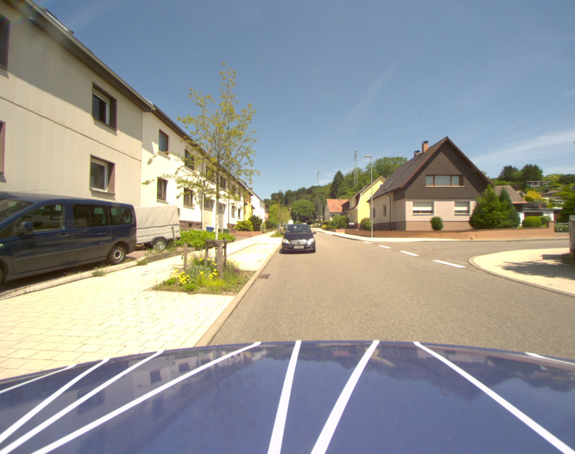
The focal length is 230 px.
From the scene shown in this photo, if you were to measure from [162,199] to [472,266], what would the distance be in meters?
15.7

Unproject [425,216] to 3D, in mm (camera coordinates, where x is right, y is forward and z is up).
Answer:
(14316, 22846, 1094)

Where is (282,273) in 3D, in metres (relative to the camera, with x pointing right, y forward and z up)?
(-0.14, 7.75, -1.58)

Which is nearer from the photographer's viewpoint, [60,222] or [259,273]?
[60,222]

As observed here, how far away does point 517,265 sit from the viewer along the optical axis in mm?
7686

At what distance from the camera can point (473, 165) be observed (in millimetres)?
21993

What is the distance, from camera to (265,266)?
29.3 feet

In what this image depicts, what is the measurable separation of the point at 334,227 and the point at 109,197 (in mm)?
44729

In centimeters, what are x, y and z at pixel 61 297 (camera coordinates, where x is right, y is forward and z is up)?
(-461, 499, -145)

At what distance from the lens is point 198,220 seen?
62.9ft

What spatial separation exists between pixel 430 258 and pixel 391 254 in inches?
77.7

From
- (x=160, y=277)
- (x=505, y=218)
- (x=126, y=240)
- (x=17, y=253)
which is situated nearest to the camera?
(x=17, y=253)

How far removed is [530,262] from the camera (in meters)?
8.08

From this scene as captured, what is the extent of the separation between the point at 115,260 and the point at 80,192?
3646mm

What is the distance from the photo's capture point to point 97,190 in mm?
10279

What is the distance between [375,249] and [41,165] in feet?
48.3

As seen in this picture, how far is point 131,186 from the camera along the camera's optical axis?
1140cm

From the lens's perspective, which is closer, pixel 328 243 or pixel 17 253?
pixel 17 253

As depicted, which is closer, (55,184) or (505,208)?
(55,184)

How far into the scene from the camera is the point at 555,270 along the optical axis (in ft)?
21.8

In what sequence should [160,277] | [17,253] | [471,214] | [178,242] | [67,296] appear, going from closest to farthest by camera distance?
1. [17,253]
2. [67,296]
3. [160,277]
4. [178,242]
5. [471,214]

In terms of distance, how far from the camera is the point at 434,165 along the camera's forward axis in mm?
22675

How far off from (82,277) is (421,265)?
10.8 metres
